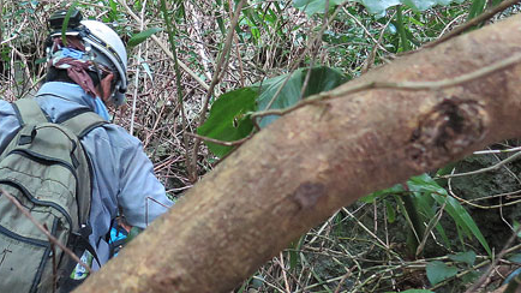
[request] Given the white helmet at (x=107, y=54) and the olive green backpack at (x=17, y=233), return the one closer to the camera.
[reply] Closer: the olive green backpack
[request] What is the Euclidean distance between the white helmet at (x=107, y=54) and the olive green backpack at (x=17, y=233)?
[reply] Somewhere around 50.8 centimetres.
